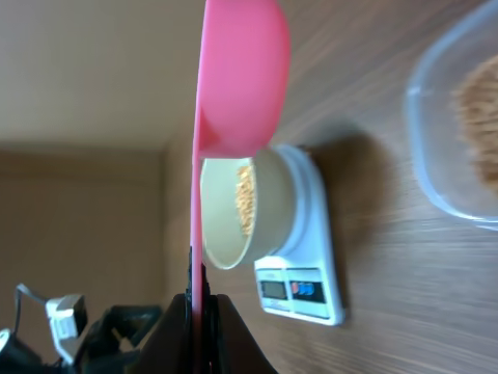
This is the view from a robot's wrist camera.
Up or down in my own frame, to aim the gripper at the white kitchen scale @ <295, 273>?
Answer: It's down.
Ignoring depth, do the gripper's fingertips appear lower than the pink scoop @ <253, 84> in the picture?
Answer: Yes.
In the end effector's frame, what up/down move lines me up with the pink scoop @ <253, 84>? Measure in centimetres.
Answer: It's 5.5 centimetres up.
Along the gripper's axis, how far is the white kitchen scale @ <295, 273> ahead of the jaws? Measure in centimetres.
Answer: Roughly 25.8 centimetres ahead of the tips.
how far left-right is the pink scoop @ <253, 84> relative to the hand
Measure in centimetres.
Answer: Roughly 1.7 centimetres to the right.
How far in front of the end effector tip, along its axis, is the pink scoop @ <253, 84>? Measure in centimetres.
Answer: I'd say 4.5 centimetres.
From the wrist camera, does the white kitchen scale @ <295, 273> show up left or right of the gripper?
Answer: I'd say right.
